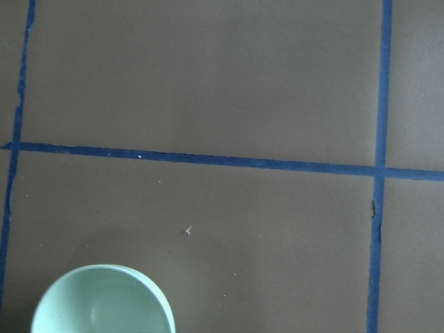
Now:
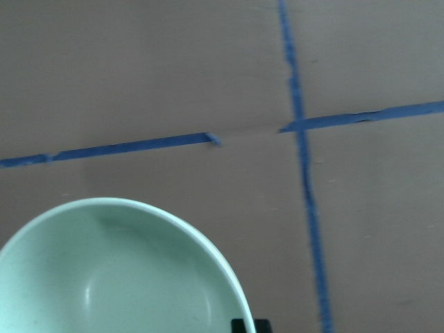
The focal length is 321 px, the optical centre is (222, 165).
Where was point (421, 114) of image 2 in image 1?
[101, 157]
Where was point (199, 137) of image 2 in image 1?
out of view
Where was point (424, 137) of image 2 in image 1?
[100, 175]
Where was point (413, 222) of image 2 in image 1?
[77, 241]
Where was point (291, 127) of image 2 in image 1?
[9, 146]
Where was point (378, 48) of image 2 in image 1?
[83, 99]
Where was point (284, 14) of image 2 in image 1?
[25, 55]
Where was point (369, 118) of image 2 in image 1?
[64, 152]
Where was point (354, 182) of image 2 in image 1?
[43, 200]
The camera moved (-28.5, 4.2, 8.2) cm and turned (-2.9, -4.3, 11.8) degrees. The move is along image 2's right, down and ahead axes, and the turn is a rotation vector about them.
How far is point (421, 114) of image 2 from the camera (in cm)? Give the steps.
Same point in image 1: (101, 157)
Lens distortion: small
Corrected for the turn = (101, 157) rotated by (2.9, 4.3, -11.8) degrees = (127, 163)
Disparity in x = 127 - 421 = -294 px
Pixels from centre = 127 - 222 = -95 px
Depth = (focal length · move right - pixels from centre · move ahead) / disparity = (321 · (-28.5) - (-95) · 8.2) / (-294) = (-9148.5 - (-779)) / (-294) = -8369.5 / (-294) = 28.5 cm
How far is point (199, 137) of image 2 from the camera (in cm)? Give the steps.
Same point in image 1: out of view, so can't triangulate
Depth ≈ 32.0 cm
